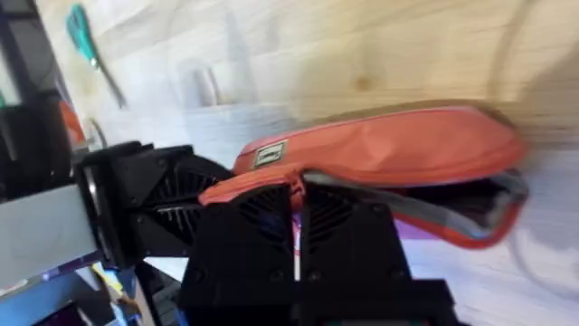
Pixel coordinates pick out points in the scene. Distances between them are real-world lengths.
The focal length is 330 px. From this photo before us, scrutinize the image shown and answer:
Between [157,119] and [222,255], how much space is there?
446 millimetres

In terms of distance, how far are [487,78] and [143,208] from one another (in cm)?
26.9

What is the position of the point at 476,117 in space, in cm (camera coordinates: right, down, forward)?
(11.1, -2.5, 20.0)

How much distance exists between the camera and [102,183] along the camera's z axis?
0.26 m

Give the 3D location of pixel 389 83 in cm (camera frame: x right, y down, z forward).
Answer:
(7.3, -5.7, 25.2)

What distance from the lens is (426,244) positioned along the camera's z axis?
278 mm

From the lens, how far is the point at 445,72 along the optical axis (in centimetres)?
22.4

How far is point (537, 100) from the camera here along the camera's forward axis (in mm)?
196

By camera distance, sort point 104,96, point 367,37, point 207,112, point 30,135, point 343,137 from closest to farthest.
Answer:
1. point 343,137
2. point 367,37
3. point 30,135
4. point 207,112
5. point 104,96

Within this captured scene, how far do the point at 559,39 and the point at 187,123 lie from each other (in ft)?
1.33

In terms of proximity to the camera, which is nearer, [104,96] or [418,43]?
[418,43]

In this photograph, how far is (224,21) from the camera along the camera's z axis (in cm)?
34.8

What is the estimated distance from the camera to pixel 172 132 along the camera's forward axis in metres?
0.50

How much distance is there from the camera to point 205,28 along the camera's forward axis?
37.1cm

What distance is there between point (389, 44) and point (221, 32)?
19.4 centimetres

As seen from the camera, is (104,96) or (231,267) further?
(104,96)

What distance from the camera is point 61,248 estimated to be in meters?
0.25

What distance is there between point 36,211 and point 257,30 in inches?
9.42

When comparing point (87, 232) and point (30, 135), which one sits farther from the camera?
point (30, 135)

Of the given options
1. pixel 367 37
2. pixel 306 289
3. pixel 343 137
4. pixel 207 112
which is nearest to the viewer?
pixel 306 289

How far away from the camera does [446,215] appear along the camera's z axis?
191mm

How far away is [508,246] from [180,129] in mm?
413

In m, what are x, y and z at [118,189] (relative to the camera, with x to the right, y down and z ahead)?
(-0.140, 0.025, 0.266)
